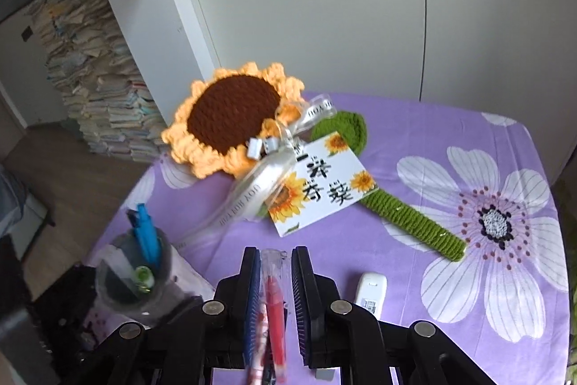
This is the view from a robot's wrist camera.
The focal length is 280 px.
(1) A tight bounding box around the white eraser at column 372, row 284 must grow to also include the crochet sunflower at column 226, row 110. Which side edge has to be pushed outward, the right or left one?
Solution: Left.
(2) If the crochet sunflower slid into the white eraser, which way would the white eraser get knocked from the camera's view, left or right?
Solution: Right.
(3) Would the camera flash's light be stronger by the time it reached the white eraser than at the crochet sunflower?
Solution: Yes.
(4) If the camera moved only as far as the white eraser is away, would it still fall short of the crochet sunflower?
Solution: Yes.
